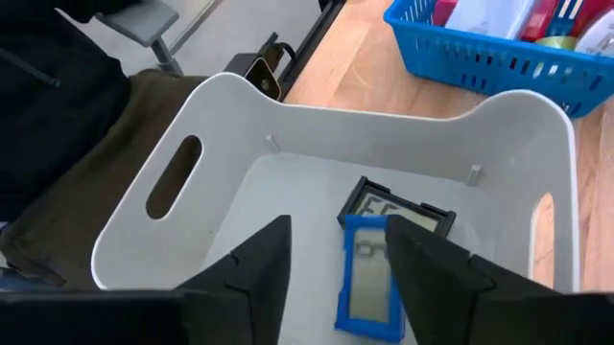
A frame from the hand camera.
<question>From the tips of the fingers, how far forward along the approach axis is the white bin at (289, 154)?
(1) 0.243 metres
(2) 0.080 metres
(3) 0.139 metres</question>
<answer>3</answer>
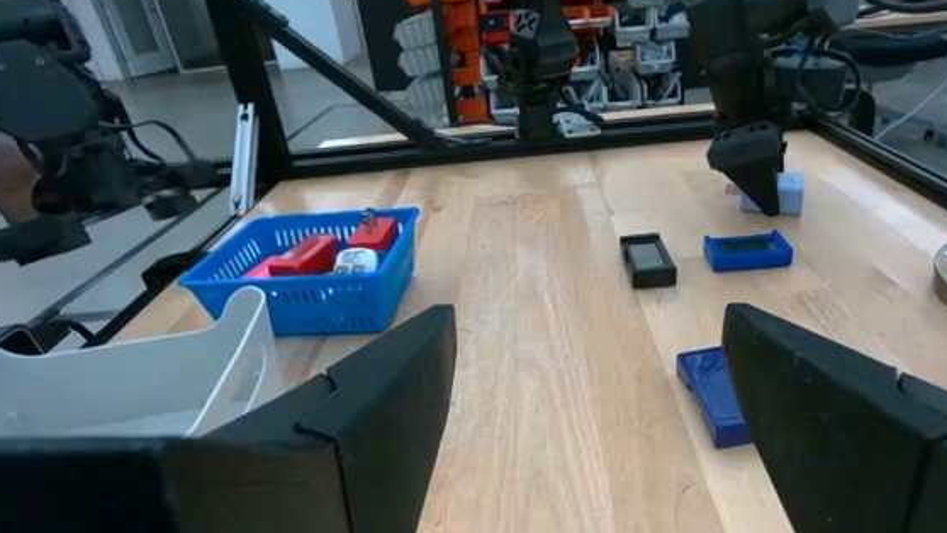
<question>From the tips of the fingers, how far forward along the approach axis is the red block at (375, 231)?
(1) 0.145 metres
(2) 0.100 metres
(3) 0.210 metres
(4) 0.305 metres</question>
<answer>4</answer>
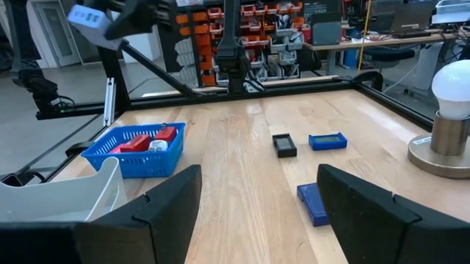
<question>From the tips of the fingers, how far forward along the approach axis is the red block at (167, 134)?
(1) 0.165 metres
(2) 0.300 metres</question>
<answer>2</answer>
